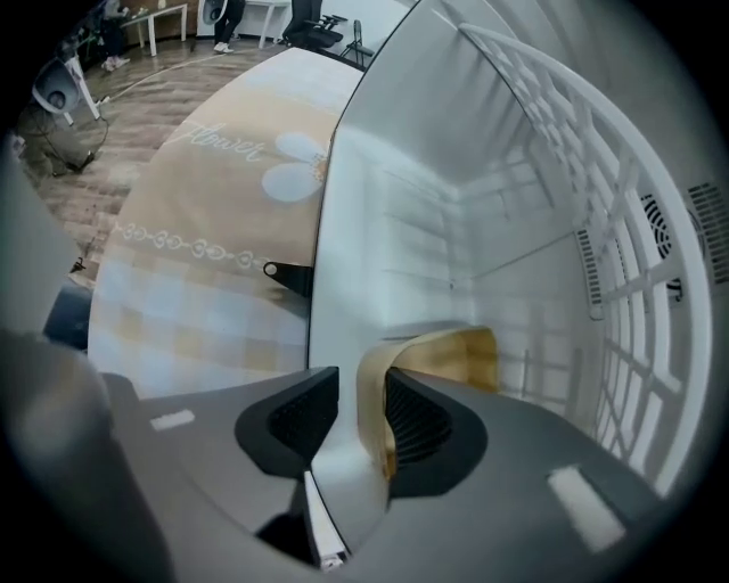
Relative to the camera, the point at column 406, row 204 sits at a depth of twenty centimetres.
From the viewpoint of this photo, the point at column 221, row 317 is fourteen centimetres away.
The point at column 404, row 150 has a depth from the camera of nineteen centimetres.
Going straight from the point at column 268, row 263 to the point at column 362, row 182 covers thirteen centimetres.
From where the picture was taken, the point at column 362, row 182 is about seventeen centimetres away.
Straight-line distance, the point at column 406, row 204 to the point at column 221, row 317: twenty-four centimetres.
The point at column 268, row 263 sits fifteen centimetres from the camera.
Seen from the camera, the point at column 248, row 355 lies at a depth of fourteen centimetres.
